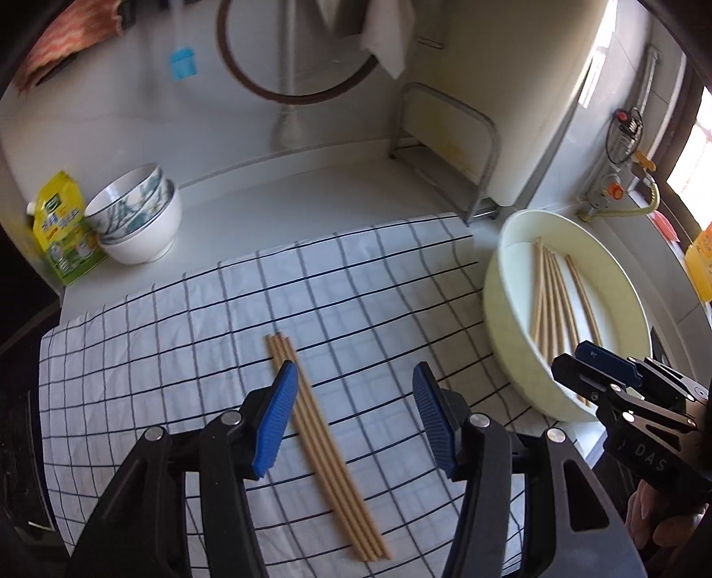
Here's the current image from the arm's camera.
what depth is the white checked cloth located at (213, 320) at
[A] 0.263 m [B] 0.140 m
[A]

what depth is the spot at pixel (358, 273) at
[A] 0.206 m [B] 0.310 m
[B]

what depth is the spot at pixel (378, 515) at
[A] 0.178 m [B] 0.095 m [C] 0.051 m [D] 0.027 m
[A]

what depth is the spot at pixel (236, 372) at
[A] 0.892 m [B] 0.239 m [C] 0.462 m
[B]

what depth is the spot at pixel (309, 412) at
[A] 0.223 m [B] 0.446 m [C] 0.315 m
[A]

